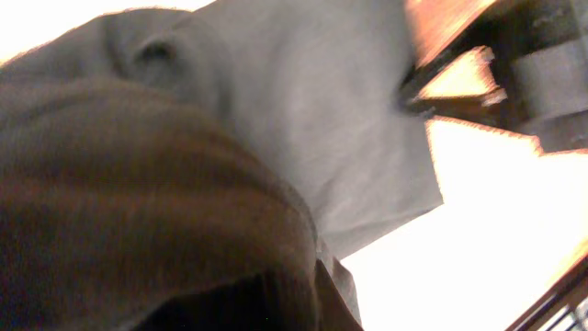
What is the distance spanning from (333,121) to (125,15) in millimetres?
143

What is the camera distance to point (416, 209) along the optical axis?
246mm

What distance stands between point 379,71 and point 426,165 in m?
0.086

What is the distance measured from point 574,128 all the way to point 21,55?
0.271 metres

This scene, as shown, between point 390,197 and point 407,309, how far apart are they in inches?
4.55

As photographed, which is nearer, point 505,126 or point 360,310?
point 505,126

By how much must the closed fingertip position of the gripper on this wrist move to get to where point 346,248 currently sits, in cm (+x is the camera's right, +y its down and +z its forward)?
(4.2, 3.2, 14.4)

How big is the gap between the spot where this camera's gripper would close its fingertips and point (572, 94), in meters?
0.122

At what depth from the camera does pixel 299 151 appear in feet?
0.661

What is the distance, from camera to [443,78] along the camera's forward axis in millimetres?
225

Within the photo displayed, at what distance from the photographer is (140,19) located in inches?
6.98

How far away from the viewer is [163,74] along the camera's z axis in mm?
175

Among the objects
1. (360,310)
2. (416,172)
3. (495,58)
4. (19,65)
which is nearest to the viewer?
(495,58)

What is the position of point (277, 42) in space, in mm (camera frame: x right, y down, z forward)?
(-11, -79, 190)

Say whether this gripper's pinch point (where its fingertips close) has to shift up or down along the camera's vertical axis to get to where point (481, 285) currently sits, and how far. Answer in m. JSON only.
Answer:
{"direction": "down", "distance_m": 0.080}

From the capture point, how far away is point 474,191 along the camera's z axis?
0.257 m

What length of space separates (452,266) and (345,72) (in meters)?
0.201

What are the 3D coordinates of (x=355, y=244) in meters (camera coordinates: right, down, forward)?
(0.048, 0.062, 0.239)

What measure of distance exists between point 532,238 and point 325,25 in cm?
27.7

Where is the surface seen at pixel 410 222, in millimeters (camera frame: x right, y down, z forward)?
(97, 48, 251)

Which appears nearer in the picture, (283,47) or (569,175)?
(283,47)

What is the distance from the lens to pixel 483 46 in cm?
14.0

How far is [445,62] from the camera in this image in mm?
164

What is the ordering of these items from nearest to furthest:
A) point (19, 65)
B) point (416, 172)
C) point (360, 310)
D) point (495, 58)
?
point (495, 58) < point (19, 65) < point (416, 172) < point (360, 310)

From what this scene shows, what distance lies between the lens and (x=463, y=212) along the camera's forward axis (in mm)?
260

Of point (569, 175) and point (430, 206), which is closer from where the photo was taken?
point (430, 206)

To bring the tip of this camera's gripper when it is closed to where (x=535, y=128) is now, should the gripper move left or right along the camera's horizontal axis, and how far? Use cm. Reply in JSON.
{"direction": "right", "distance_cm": 10.3}
